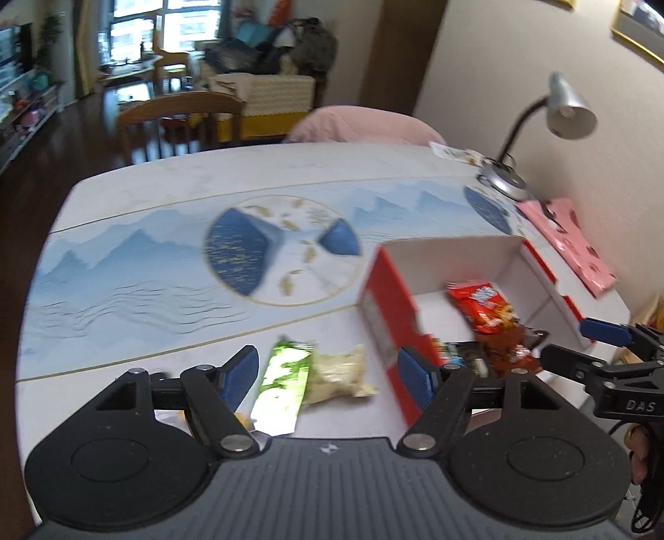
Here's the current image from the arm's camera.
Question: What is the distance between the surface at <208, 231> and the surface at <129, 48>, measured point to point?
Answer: 4650mm

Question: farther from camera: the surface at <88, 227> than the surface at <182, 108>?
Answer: no

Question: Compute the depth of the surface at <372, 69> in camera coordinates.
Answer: 1986mm

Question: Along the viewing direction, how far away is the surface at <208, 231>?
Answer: 464mm

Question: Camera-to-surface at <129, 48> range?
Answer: 2760mm

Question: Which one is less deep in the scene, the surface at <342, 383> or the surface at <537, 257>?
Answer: the surface at <342, 383>

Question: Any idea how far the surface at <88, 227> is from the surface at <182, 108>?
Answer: 641mm

